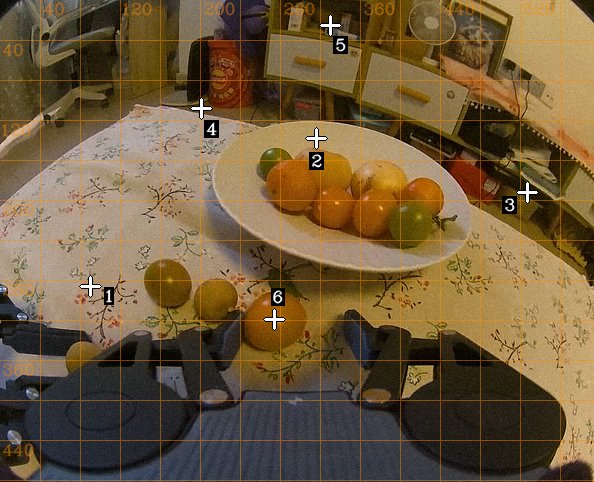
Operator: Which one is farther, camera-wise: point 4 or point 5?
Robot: Point 4 lies farther out.
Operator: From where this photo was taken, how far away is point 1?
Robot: It's roughly 16 centimetres from the lens.
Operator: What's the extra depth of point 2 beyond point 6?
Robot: Point 2 is farther by 13 centimetres.
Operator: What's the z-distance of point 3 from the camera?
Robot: 77 centimetres.
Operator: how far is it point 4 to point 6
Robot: 130 centimetres
